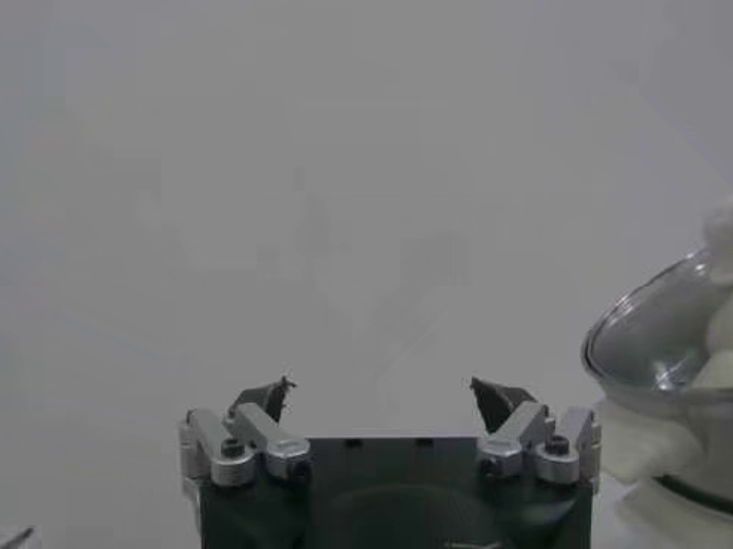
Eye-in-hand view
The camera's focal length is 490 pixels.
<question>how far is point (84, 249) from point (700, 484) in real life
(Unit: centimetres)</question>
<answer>Roughly 67.0 centimetres.</answer>
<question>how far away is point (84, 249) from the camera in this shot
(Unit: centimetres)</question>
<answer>Roughly 62.4 centimetres.</answer>
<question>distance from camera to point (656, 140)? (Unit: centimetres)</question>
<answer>Roughly 65.0 centimetres.</answer>
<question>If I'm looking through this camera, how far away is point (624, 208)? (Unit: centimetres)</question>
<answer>Roughly 65.1 centimetres.</answer>
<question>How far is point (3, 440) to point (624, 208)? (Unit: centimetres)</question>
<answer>Roughly 87.1 centimetres.</answer>
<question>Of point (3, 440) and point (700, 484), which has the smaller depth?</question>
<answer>Point (700, 484).</answer>
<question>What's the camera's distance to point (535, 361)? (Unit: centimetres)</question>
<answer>Roughly 64.9 centimetres.</answer>
